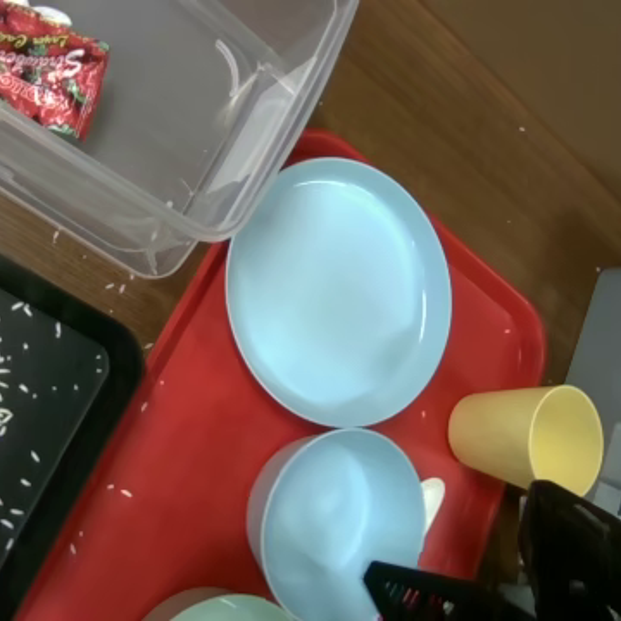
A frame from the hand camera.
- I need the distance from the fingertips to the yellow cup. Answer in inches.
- The yellow cup is 12.6 in away.
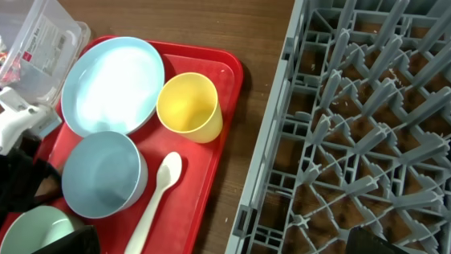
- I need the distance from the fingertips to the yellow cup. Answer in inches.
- The yellow cup is 11.2 in away.
